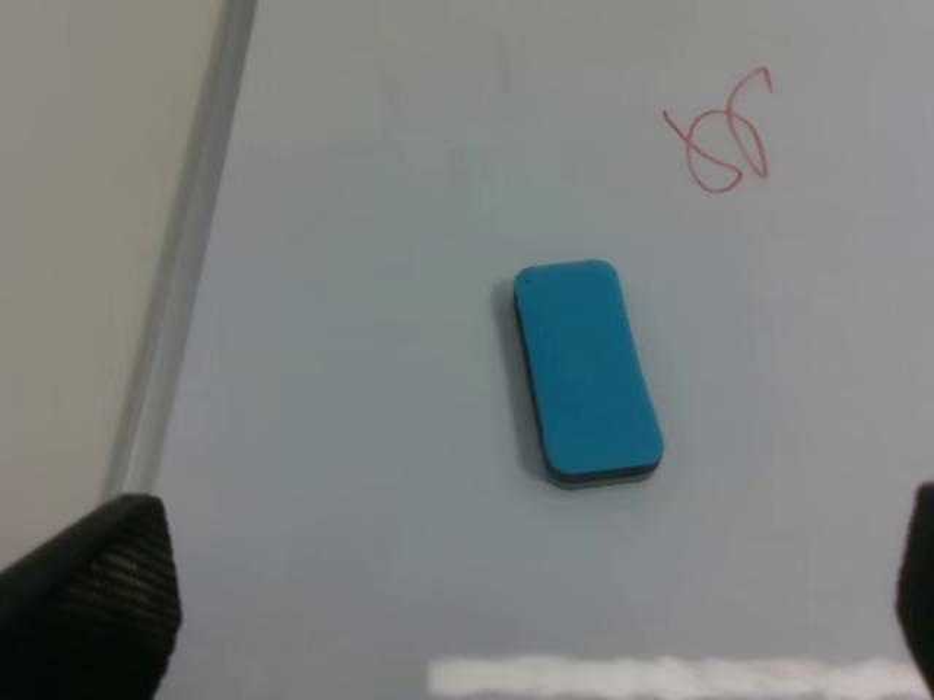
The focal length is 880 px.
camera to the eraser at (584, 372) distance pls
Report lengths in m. About 0.382 m
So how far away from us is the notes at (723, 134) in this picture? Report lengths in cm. About 46.0 cm
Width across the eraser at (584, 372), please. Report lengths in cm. About 4.9 cm
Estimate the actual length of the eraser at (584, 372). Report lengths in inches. About 4.1 in
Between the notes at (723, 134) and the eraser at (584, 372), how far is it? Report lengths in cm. About 16.6 cm
